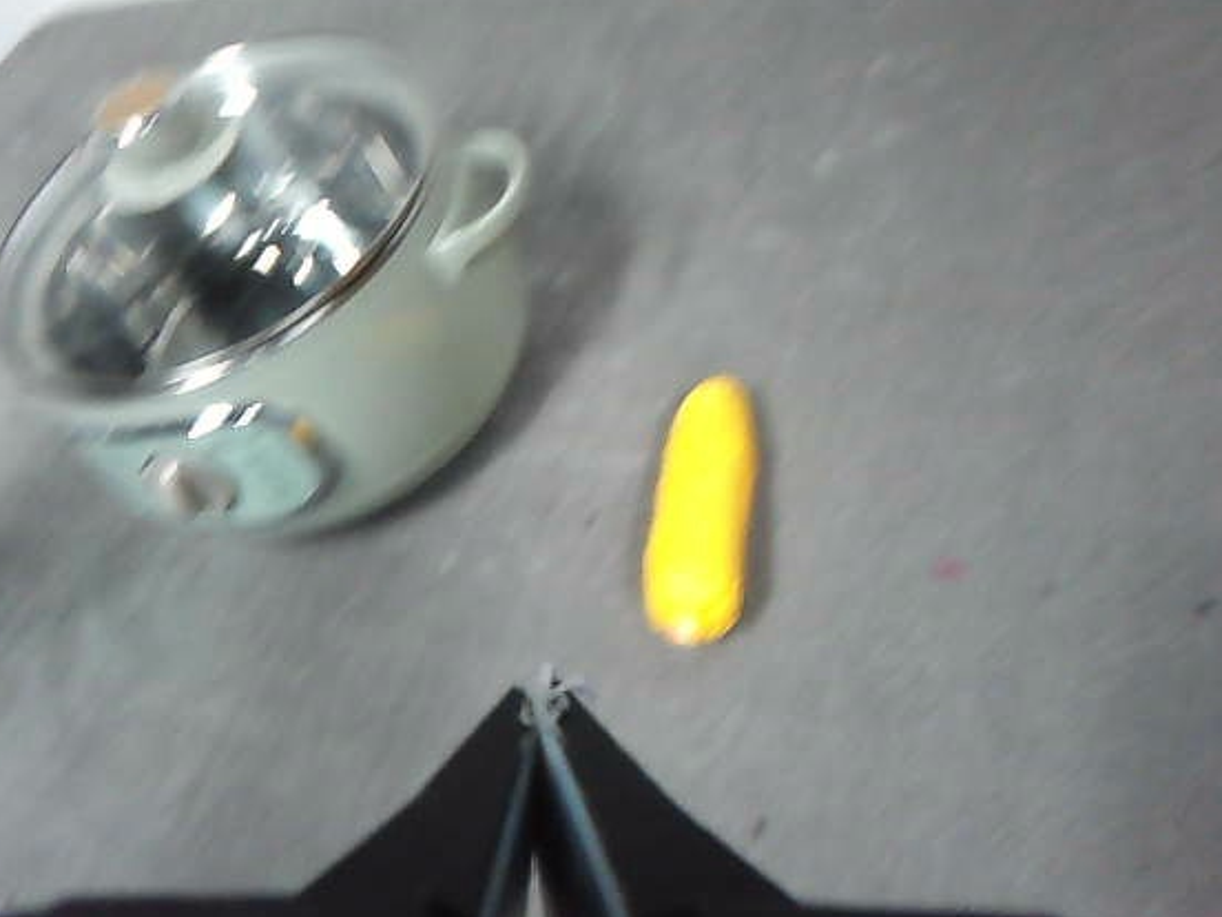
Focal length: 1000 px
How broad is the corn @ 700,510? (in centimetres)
About 4.5 centimetres
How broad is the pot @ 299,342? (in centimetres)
About 25.6 centimetres
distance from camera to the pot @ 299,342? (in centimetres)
About 40.8 centimetres
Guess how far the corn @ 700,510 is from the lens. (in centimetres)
About 42.0 centimetres
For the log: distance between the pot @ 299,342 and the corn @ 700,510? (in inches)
About 7.1 inches
